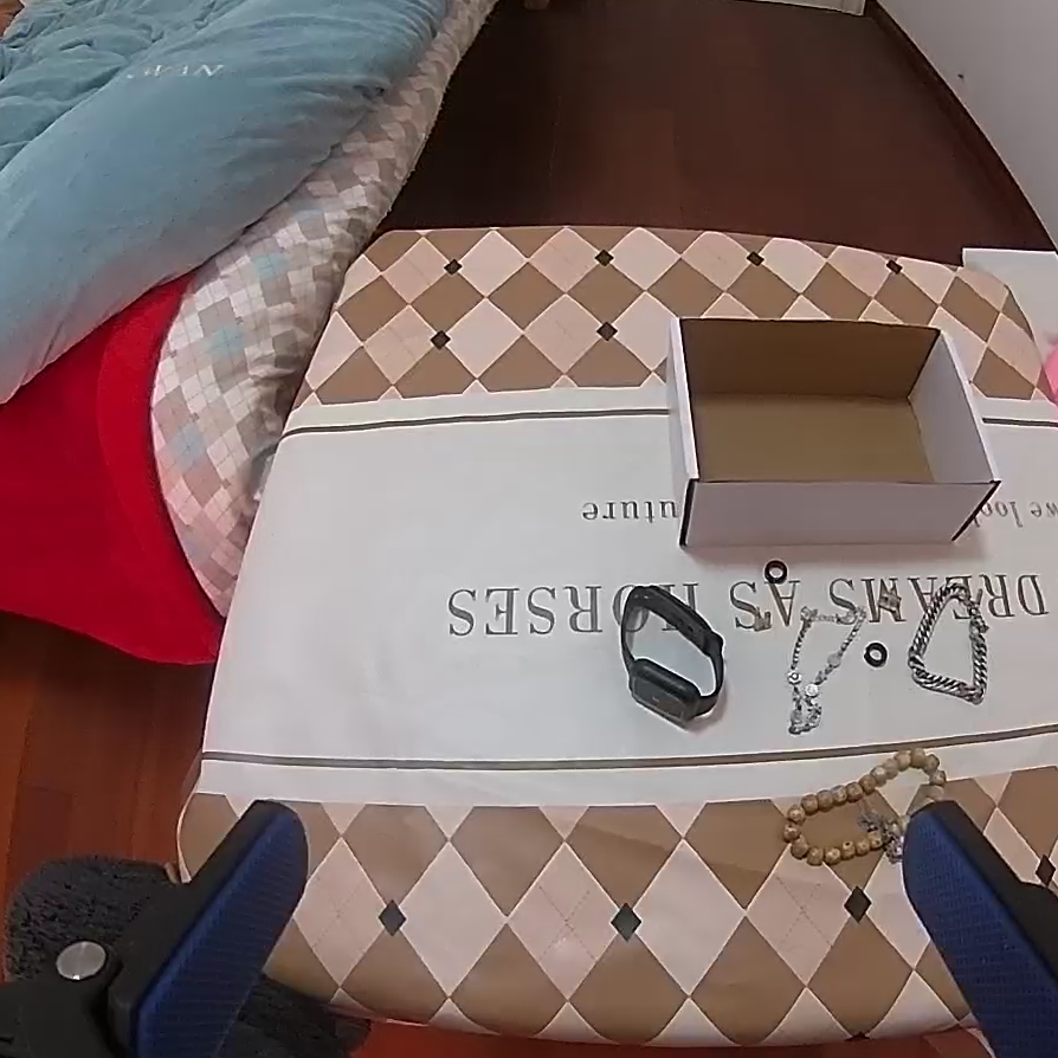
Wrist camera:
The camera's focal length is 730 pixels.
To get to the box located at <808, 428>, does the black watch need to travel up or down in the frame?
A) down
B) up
B)
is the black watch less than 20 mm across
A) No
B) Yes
A)
